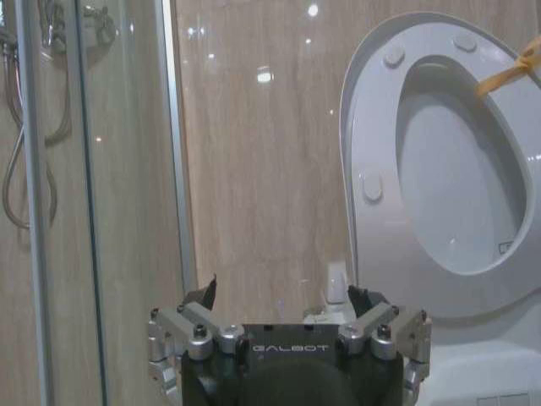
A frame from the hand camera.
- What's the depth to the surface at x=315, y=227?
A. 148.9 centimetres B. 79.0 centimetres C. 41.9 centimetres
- B
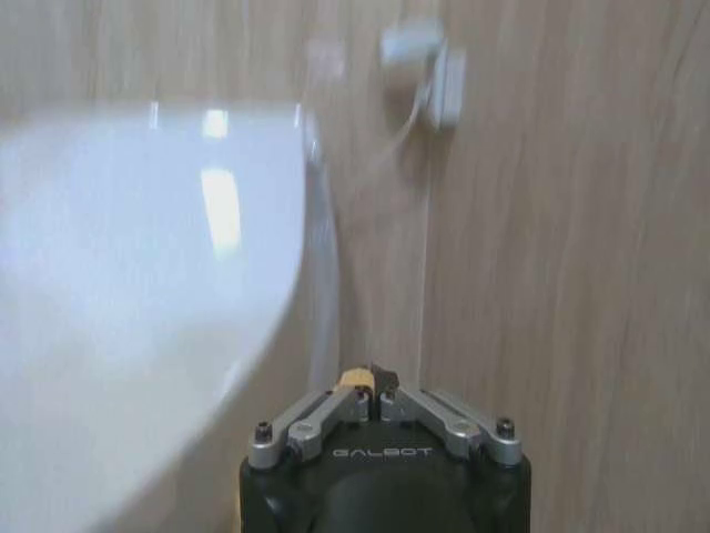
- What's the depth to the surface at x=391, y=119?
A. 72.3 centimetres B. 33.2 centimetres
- A
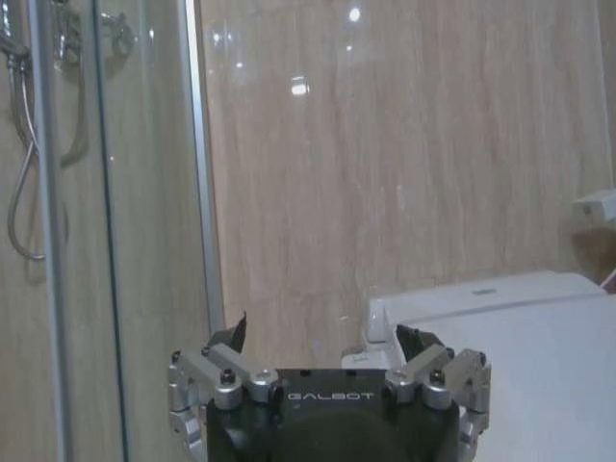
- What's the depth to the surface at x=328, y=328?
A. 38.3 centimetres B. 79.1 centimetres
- B
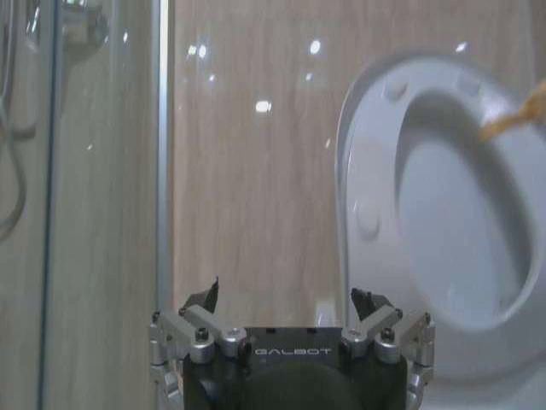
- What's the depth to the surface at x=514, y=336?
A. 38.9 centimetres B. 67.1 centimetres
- A
